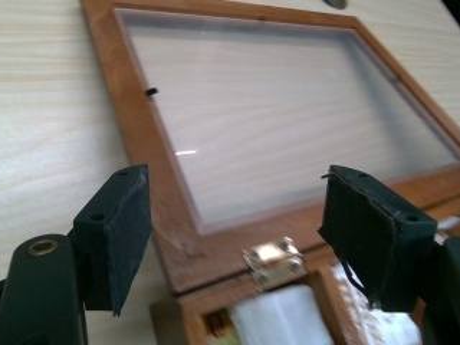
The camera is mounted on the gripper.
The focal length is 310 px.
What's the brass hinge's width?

Around 1.7 centimeters

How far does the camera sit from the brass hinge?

Around 12.6 centimeters

